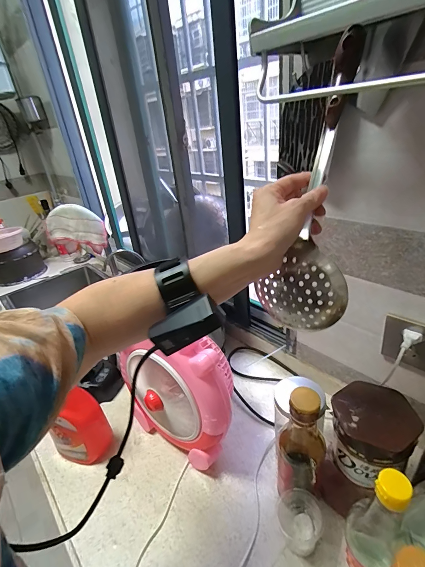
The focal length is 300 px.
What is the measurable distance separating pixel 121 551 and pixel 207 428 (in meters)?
0.23

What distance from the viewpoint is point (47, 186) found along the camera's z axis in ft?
5.31

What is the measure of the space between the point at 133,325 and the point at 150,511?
0.41m

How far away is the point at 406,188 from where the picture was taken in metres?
0.42

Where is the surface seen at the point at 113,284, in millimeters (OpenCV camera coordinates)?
(-101, 1, 308)

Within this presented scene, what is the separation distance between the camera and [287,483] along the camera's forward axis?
46.7 centimetres

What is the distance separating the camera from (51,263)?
1.56 metres

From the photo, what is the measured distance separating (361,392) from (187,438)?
1.010 feet

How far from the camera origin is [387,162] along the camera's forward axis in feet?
1.40

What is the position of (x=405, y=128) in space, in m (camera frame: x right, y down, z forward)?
(0.251, -0.201, 0.393)

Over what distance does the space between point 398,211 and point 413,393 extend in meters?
0.33

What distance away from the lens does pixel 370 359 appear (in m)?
0.57

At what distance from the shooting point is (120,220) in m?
1.53

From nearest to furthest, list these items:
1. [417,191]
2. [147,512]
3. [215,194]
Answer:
1. [417,191]
2. [147,512]
3. [215,194]

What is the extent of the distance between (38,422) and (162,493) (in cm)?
42.3

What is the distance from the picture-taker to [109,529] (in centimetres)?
50.0

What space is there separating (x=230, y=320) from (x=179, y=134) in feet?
1.64

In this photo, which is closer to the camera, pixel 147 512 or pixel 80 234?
pixel 147 512

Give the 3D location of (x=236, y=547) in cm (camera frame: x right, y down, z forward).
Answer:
(3.7, 40.1, 46.0)

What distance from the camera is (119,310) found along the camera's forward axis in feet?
0.98

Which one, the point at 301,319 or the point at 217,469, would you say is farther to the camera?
the point at 217,469

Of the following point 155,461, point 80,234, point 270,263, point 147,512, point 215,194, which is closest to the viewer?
point 270,263
